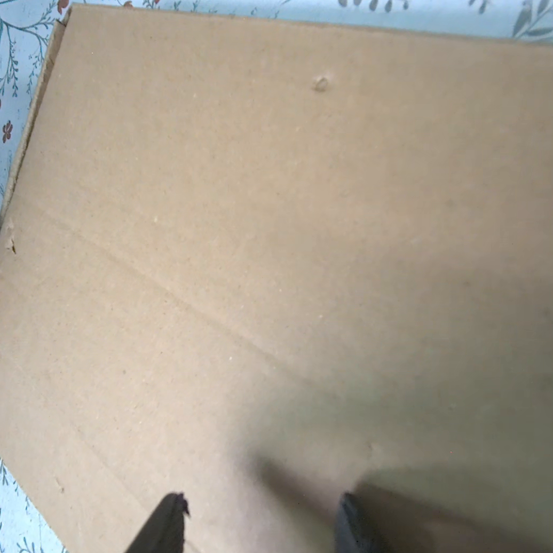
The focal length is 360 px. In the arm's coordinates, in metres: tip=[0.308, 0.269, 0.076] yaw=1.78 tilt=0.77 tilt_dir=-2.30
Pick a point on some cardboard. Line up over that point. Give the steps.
Cardboard: pixel (404, 268)
Going straight down, the gripper lands at: (278, 495)
Offset right in the image ≈ 0.038 m
Offset up in the image ≈ 0.059 m
Image right, in the arm's axes = (cos(yaw), sin(yaw)) = (cos(1.78), sin(1.78)) = (-0.208, 0.978)
Image up, in the arm's axes = (-sin(yaw), cos(yaw)) = (-0.978, -0.208)
Move = offset right · image right + offset up · image up = 0.038 · (-0.208, 0.978) + 0.059 · (-0.978, -0.208) = (-0.066, 0.025) m
New position = tip + move = (0.308, 0.269) + (-0.066, 0.025) = (0.242, 0.294) m
Distance to move = √((-0.066)² + 0.025²) = 0.071 m
Lined up to begin with (within 0.02 m)? 0.071 ≥ 0.02, so no
